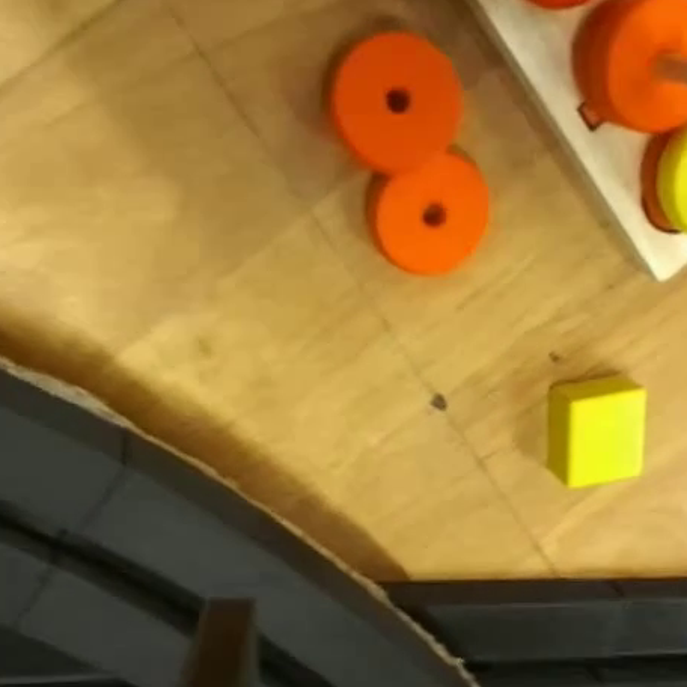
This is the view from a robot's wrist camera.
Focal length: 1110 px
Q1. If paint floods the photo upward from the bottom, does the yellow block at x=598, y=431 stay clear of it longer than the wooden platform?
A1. No

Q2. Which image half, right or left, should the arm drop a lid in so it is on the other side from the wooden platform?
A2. Left

